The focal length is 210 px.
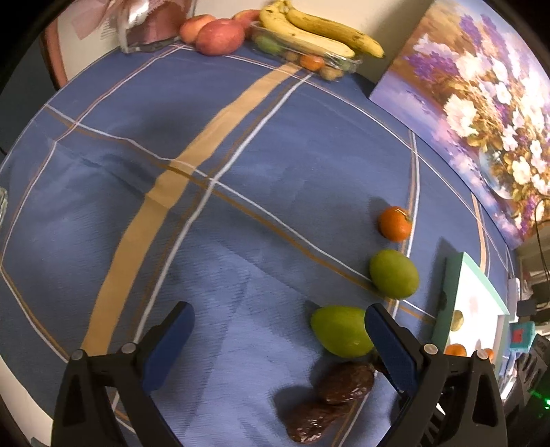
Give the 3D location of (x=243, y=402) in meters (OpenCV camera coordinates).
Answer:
(-0.026, 0.122, 0.124)

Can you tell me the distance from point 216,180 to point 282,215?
63 mm

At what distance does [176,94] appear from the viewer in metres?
0.183

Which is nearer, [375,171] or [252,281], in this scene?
[252,281]

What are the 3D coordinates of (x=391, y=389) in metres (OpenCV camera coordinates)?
(0.115, 0.151, 0.153)

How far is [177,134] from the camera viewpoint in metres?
0.168

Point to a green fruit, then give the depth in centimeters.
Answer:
(340,330), 13.0 centimeters

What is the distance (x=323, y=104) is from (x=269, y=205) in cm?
17.4

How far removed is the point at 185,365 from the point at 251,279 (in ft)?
0.273

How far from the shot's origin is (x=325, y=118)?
0.220 m

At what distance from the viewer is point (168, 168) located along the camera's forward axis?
0.157 metres

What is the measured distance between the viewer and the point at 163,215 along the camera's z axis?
147 millimetres

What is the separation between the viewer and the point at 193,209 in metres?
0.155

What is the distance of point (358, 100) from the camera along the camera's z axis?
0.852 feet

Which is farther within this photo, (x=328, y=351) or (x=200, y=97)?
(x=200, y=97)

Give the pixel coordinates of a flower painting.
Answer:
(481, 103)

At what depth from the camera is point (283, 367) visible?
0.140m

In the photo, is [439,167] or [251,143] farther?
[439,167]

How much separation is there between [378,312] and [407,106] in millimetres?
351
